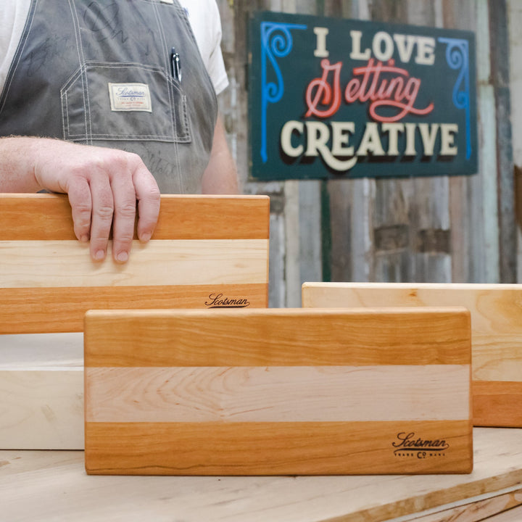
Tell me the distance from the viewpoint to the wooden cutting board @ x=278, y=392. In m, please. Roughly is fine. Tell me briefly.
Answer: Close to 0.9 m.
